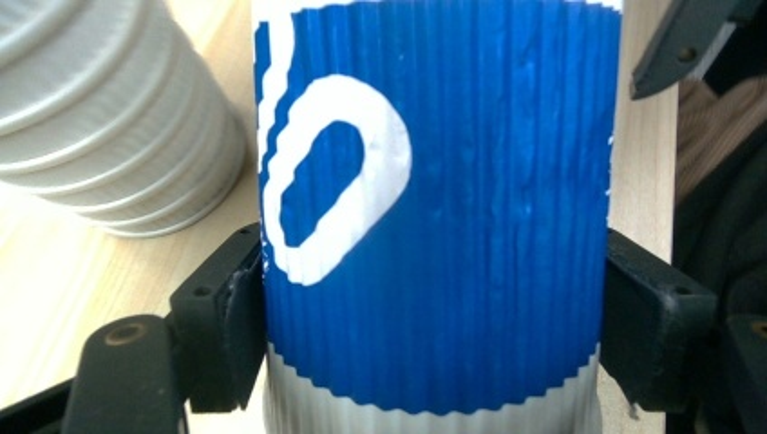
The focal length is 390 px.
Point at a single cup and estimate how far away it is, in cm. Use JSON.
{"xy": [435, 207], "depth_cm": 4.8}
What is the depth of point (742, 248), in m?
0.192
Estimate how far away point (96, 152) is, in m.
0.111
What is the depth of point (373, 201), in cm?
5.0
